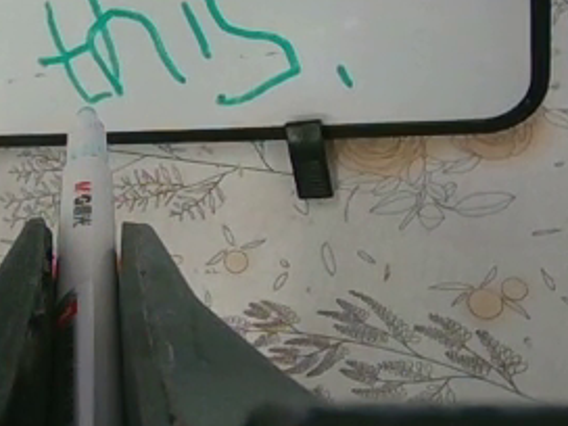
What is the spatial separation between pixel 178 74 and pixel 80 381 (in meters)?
0.237

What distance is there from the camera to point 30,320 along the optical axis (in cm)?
9.4

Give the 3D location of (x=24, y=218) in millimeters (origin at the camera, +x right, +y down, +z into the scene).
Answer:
(-111, 3, 376)

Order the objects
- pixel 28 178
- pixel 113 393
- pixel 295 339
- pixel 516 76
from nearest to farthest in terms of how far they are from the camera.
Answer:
pixel 113 393
pixel 516 76
pixel 295 339
pixel 28 178

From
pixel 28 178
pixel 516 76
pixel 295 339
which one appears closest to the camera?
pixel 516 76

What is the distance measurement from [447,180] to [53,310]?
267mm

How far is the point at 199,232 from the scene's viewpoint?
36.0 cm

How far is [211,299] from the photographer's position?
0.351 meters

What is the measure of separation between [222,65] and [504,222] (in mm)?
114

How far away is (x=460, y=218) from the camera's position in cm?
34.6

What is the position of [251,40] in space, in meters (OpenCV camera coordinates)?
(-0.012, -0.060, 0.315)

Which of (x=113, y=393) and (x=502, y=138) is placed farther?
(x=502, y=138)

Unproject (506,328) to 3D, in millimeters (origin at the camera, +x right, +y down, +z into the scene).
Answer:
(72, 38, 331)

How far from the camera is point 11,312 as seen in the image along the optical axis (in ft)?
0.318

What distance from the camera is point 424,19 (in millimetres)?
301

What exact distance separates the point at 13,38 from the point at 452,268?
7.12 inches

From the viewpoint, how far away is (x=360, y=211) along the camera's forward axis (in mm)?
353

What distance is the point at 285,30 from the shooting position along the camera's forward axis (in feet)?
1.020

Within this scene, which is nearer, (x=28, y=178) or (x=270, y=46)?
(x=270, y=46)

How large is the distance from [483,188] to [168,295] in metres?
0.256

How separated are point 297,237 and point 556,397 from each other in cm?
10.1

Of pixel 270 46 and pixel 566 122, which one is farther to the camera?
pixel 566 122

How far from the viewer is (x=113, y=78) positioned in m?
0.333
